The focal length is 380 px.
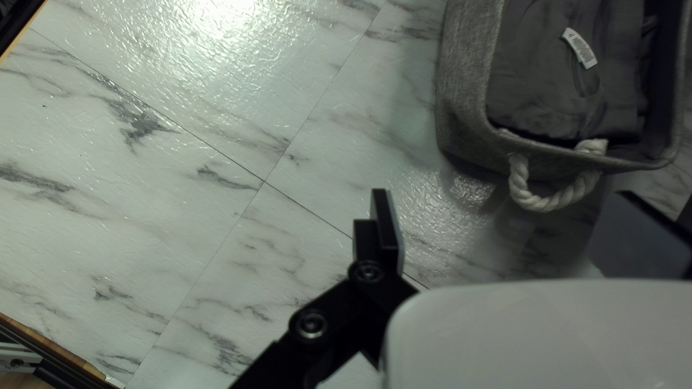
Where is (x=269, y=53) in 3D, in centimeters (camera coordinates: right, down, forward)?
(-7.7, -16.8, 44.3)

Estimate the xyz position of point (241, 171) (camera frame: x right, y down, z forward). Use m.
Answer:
(-0.108, -0.029, 0.437)

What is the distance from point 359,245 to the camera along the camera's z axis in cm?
12.6

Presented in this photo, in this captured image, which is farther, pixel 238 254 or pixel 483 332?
pixel 238 254

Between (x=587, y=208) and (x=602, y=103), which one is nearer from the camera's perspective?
(x=602, y=103)

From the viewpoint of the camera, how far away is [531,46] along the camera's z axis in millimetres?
431

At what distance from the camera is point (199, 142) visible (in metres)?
0.433

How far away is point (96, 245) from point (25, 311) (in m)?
0.101

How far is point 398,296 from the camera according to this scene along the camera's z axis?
3.78 inches

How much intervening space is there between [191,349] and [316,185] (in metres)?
0.232

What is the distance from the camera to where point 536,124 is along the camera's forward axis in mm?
418

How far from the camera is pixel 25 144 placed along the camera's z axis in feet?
1.362

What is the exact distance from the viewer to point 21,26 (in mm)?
417

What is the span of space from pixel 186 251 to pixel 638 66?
1.815 ft

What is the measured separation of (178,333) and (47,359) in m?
0.137

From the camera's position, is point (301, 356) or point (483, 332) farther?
point (301, 356)

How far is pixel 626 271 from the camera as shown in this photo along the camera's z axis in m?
0.131

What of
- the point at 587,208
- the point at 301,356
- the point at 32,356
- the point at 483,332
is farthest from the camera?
the point at 587,208

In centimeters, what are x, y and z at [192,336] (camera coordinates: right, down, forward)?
(-16.0, 15.7, 42.7)

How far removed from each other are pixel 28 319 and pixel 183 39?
1.154ft

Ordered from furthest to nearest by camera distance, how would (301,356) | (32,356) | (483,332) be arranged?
1. (32,356)
2. (301,356)
3. (483,332)

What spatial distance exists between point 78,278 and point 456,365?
18.40 inches

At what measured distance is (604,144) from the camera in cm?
38.3
